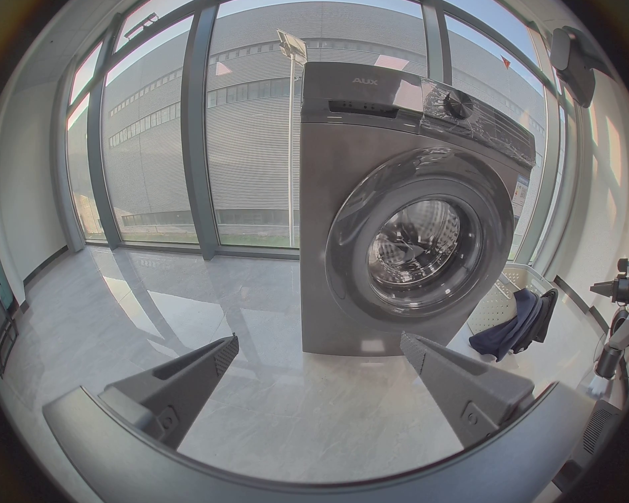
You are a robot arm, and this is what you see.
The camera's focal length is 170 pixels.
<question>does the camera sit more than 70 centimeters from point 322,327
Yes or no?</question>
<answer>No</answer>
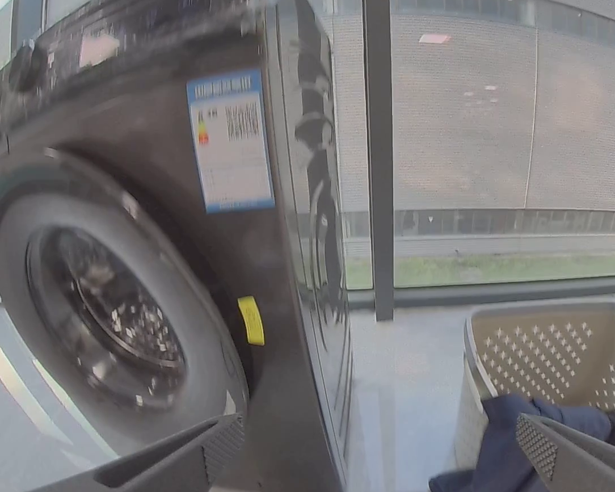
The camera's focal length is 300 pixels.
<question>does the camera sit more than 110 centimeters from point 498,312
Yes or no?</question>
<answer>No</answer>
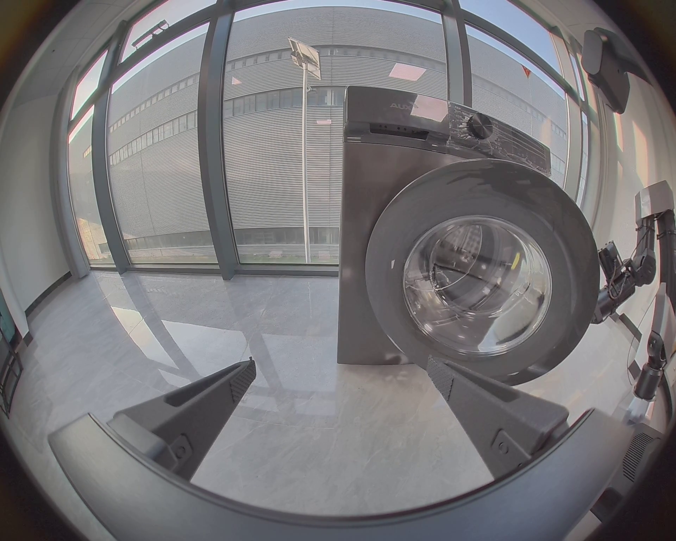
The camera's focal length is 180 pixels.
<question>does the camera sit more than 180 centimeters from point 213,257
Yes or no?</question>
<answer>No</answer>
